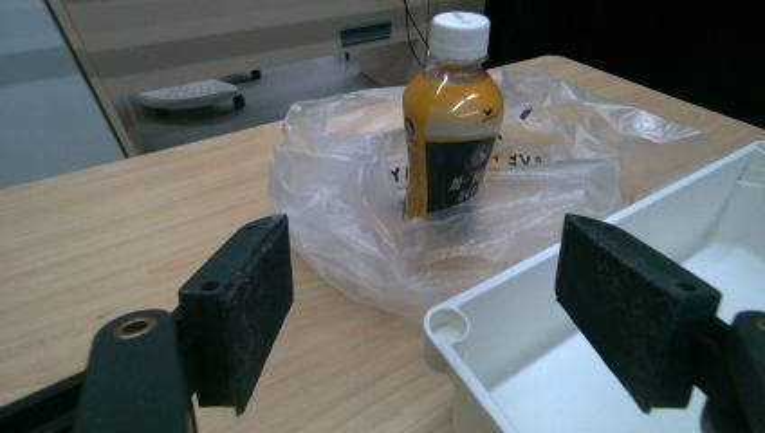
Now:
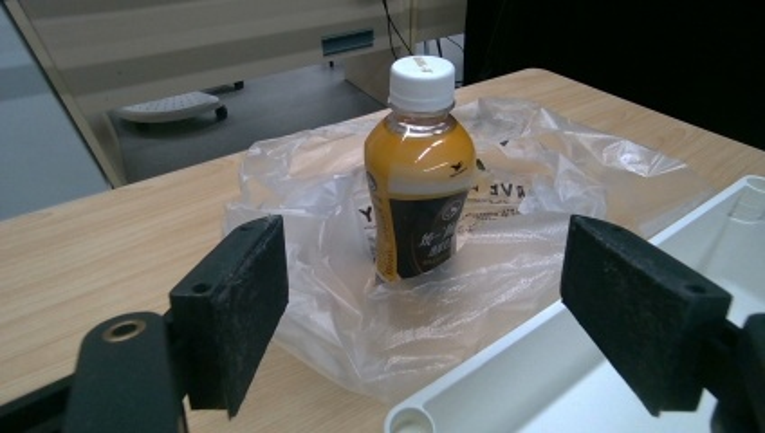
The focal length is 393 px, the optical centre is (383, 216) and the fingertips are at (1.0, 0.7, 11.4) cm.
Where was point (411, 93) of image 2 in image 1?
[450, 42]
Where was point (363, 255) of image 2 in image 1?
[394, 205]
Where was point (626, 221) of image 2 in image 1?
[639, 186]
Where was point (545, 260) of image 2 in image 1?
[567, 196]
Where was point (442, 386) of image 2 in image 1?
[476, 293]
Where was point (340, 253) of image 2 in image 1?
[375, 198]
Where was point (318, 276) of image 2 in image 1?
[357, 215]
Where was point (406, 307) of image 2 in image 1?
[440, 233]
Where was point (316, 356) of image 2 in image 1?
[360, 271]
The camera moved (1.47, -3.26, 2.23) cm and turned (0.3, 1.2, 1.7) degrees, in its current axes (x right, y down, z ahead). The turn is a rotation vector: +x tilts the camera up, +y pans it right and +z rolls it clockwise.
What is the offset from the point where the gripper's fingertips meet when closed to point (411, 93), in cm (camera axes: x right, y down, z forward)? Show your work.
Same point in image 1: (450, 42)
Lens distortion: small
With the camera's turn undone = (450, 42) rotated by (-0.3, -1.2, -1.7) degrees = (436, 43)
Parallax in y = 43 - 93 = -50 px
Pixels from centre = 43 - 216 = -173 px
Depth = (focal length * move down - pixels from centre * move ahead) / parallax = (393 * (-3.26) - (-173) * 2.23) / (-50) = (-1281.18 - (-385.79)) / (-50) = -895.39 / (-50) = 17.9 cm
Right of the camera = (x - centre x) * depth / focal length = (411 - 383) * 17.9 / 393 = 1.3 cm
Down from the camera = (y - centre y) * depth / focal length = (93 - 216) * 17.9 / 393 = -5.6 cm
Offset = (right, down, depth) - fingertips = (1.3, -5.6, 17.9) - (1.0, 0.7, 11.4) = (0.3, -6.3, 6.5) cm
If I closed now, would that point be between the fingertips? no
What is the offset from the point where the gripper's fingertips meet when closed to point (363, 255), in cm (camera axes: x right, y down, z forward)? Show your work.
Same point in image 1: (394, 205)
Lens distortion: small
With the camera's turn undone = (394, 205) rotated by (-0.3, -1.2, -1.7) degrees = (385, 207)
Parallax in y = 207 - 255 = -48 px
Pixels from centre = 207 - 216 = -9 px
Depth = (focal length * move down - pixels from centre * move ahead) / parallax = (393 * (-3.26) - (-9) * 2.23) / (-48) = (-1281.18 - (-20.07)) / (-48) = -1261.11 / (-48) = 26.3 cm
Right of the camera = (x - centre x) * depth / focal length = (363 - 383) * 26.3 / 393 = -1.3 cm
Down from the camera = (y - centre y) * depth / focal length = (255 - 216) * 26.3 / 393 = 2.6 cm
Offset = (right, down, depth) - fingertips = (-1.3, 2.6, 26.3) - (1.0, 0.7, 11.4) = (-2.3, 1.9, 14.9) cm
If I closed now, would that point be between the fingertips? no
